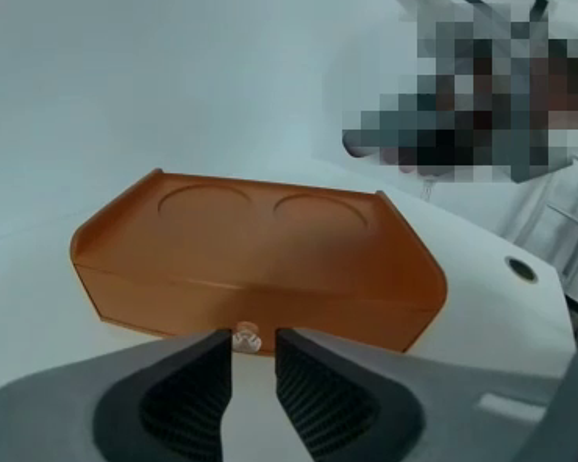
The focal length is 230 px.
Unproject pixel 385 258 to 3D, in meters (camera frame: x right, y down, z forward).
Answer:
(0.073, 0.021, 0.174)

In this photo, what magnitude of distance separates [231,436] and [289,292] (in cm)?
10.0

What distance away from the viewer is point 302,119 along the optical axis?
516 mm

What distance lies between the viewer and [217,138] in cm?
38.3

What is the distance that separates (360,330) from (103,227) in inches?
7.77

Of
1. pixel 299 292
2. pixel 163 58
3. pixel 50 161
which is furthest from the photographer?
pixel 163 58

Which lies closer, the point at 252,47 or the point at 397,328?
the point at 397,328

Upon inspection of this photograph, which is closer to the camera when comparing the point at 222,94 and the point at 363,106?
the point at 222,94

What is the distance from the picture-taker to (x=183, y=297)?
12.8 centimetres

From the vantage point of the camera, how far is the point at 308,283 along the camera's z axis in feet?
0.453

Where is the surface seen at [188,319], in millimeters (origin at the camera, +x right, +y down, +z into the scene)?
(-65, 59, 141)

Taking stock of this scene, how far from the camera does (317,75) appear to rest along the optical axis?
482 mm

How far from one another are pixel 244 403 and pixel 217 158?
37.9 cm

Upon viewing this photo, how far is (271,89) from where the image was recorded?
0.413 m

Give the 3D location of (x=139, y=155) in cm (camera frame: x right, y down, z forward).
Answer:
(-21.8, -11.2, 29.5)

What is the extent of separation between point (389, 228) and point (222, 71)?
343 mm

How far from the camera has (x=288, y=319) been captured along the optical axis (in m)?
0.144

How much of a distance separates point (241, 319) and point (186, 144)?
1.032 feet

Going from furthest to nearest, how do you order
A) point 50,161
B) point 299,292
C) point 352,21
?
1. point 352,21
2. point 50,161
3. point 299,292

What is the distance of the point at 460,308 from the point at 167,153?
45.3 centimetres

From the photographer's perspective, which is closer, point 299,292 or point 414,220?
point 299,292

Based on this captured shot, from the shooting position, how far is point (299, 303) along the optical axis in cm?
14.0

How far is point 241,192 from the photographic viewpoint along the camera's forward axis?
0.690 ft
